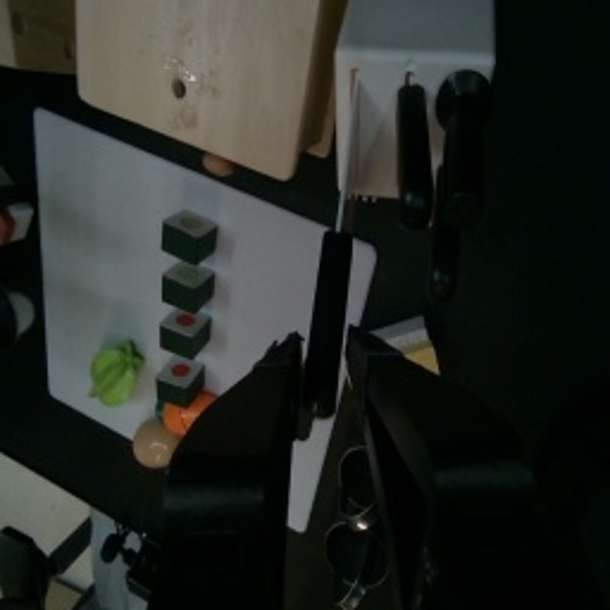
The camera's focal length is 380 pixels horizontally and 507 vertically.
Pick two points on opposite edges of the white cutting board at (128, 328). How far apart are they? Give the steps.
Actual size ≈ 29.0 cm
Edge pixels: (92, 417), (193, 173)
Size in pixels = √((193 − 92)² + (417 − 173)²) = 264 px
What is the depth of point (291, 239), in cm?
33.8
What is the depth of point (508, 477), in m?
0.071
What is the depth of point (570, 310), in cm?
29.4
